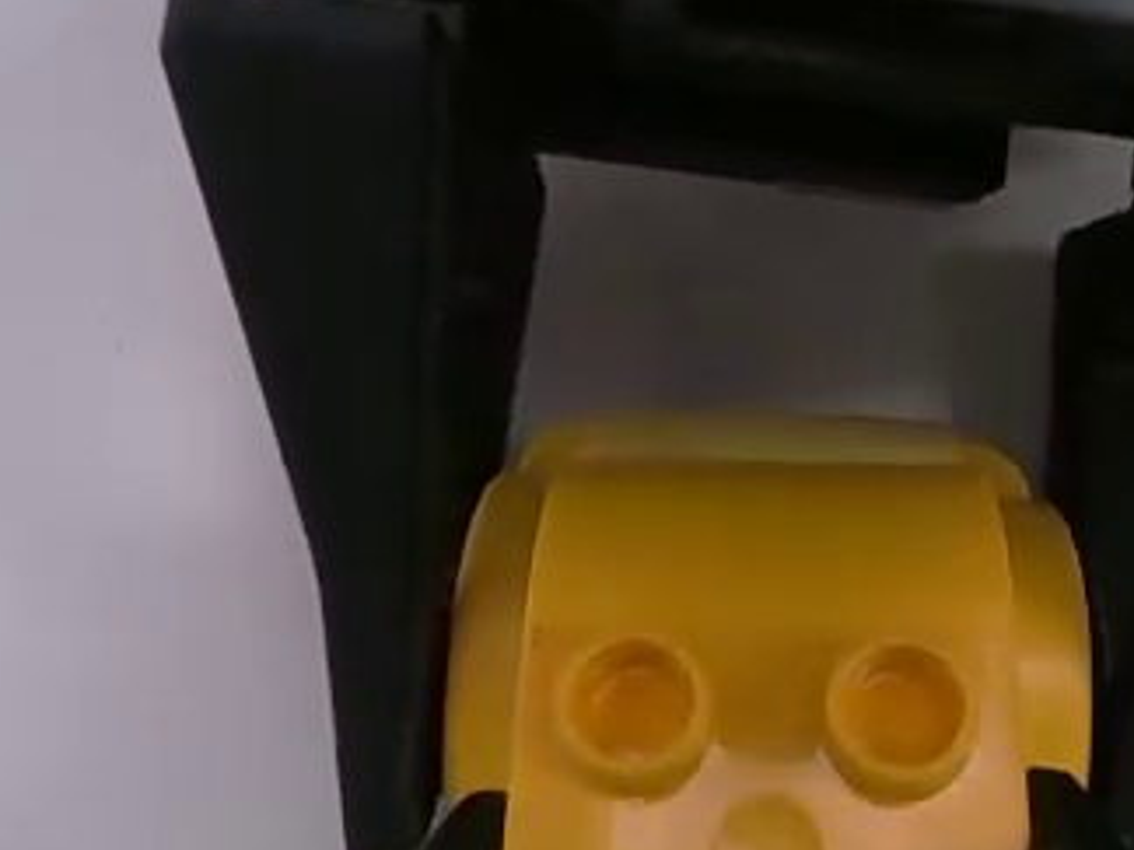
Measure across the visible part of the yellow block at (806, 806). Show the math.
Actual span ~ 3.1 cm
Edges: (509, 806), (1023, 806)
Span in the image = 1023 - 509 = 514 px
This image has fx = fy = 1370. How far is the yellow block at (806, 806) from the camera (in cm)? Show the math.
Distance = focal length * actual span / span in the image = 1370 * 3.1 / 514 = 8.3 cm
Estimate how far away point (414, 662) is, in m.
0.113
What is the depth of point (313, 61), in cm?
9.4
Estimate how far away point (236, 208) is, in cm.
9.9
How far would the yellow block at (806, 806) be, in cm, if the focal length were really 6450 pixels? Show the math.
Distance = focal length * actual span / span in the image = 6450 * 3.1 / 514 = 38.9 cm
